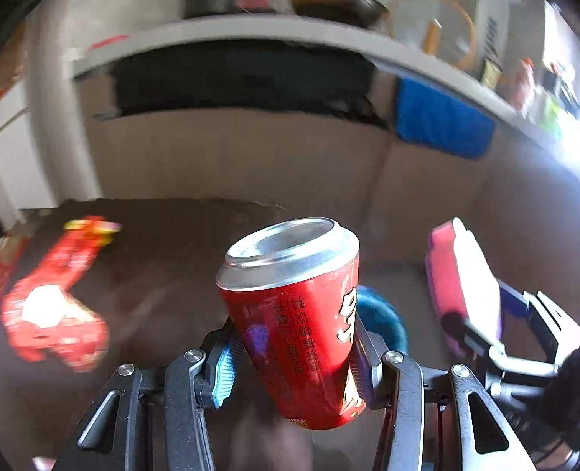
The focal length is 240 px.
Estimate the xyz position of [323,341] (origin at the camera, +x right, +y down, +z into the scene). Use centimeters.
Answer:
(1.2, 3.8, 7.8)

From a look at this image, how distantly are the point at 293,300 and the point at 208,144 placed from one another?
615 millimetres

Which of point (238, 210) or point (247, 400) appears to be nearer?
point (247, 400)

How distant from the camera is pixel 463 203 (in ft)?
2.21

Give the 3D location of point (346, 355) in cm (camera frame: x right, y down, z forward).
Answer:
(2.4, 5.0, 8.7)

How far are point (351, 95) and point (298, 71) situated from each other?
0.445 feet

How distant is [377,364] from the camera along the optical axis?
7.1cm

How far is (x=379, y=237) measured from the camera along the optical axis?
0.80m

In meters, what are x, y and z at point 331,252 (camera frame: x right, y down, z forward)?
(0.014, 0.005, 0.077)

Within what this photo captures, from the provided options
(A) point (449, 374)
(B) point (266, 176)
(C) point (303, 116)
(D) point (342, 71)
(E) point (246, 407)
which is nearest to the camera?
(A) point (449, 374)

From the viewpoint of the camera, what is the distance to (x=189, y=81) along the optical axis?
441 millimetres

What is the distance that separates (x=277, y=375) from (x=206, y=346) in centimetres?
3.2

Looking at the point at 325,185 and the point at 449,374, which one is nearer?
the point at 449,374

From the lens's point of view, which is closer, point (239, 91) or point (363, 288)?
point (239, 91)

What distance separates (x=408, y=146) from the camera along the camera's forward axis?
0.56 meters

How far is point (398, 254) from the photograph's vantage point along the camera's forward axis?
34.05 inches

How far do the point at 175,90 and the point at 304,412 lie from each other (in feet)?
2.10

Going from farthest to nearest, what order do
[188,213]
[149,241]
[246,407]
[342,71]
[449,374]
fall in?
[342,71], [188,213], [149,241], [246,407], [449,374]

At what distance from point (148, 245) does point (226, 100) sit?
1.258 ft

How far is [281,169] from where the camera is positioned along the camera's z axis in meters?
0.64

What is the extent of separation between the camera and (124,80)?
40.2cm

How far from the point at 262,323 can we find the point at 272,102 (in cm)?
54.2

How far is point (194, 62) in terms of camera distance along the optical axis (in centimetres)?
40.7
